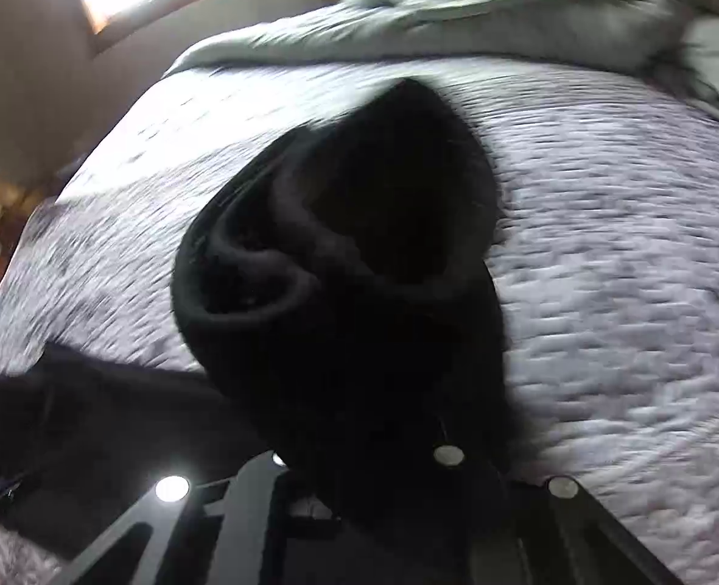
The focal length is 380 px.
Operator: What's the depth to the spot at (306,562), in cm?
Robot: 17.1 cm.
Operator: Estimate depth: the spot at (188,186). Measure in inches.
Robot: 21.7 in.
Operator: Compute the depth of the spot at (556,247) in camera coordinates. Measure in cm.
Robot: 28.7 cm.
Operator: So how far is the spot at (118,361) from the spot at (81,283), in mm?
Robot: 208 mm.
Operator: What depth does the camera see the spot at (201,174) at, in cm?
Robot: 57.5 cm.
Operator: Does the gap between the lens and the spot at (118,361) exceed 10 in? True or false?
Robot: True.
